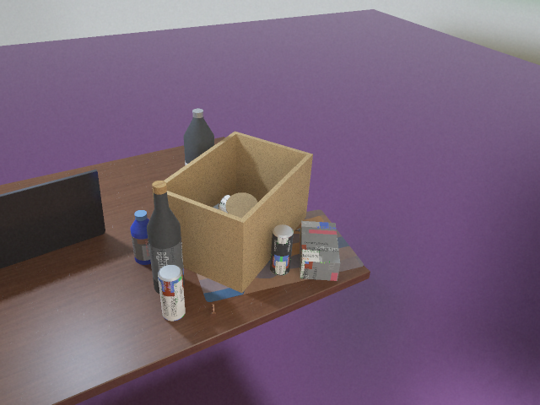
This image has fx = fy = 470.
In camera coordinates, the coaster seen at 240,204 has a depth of 4 feet.
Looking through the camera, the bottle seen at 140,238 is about 4 feet away.
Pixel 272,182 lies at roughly 5 feet from the camera.
